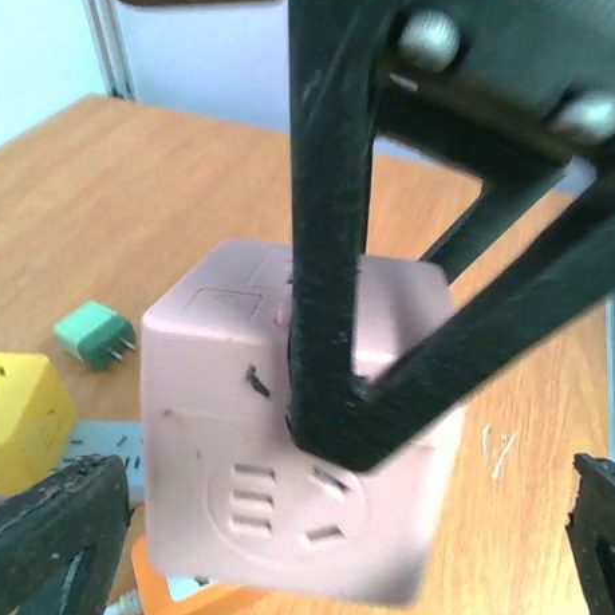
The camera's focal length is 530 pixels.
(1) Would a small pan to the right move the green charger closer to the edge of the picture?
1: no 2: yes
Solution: 2
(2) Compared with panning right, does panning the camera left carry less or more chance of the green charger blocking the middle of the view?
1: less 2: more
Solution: 2
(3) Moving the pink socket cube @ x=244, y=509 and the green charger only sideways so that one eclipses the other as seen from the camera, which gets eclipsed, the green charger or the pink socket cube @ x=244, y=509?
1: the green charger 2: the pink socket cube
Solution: 1
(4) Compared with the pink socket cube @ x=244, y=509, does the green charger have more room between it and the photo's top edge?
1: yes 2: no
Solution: 2
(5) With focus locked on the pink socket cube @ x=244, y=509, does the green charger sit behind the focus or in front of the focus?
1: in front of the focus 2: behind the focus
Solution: 2
